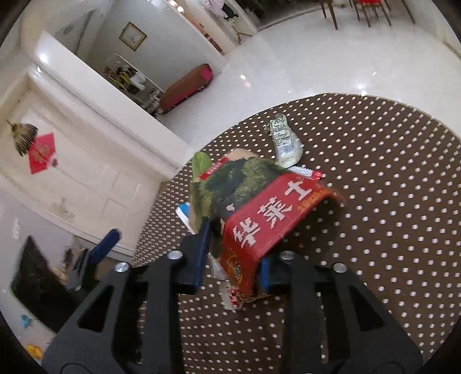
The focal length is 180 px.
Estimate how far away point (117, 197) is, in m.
1.45
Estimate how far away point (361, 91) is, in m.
0.93
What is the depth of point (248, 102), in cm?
169.5
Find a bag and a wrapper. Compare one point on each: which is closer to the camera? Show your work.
Bag: at (259, 219), depth ≈ 9.9 cm
Wrapper: at (284, 141), depth ≈ 19.2 cm
Depths: 9.9 < 19.2
Closer to the camera: bag
